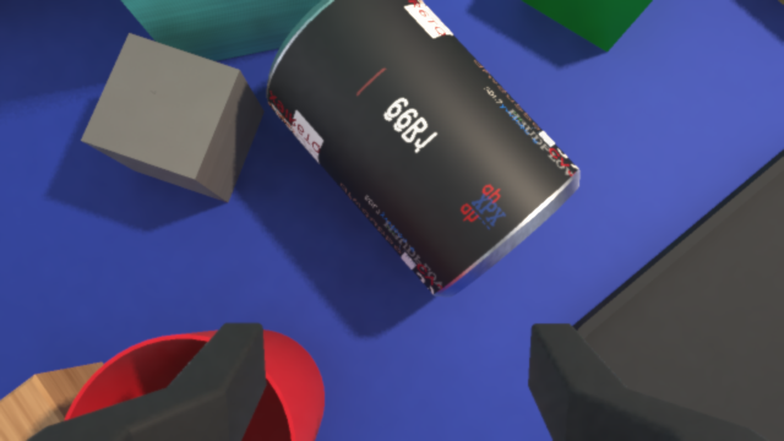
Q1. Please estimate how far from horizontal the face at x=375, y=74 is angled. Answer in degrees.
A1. 9 degrees.

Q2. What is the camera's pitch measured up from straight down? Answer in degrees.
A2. 9 degrees.

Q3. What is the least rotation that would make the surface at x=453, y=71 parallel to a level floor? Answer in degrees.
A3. 27 degrees.

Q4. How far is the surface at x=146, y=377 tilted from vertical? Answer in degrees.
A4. 1 degree.

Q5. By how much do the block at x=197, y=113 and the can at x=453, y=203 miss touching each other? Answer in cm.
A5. 1.1 centimetres.

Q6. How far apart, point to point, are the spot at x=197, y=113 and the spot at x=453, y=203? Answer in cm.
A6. 10.6 centimetres.

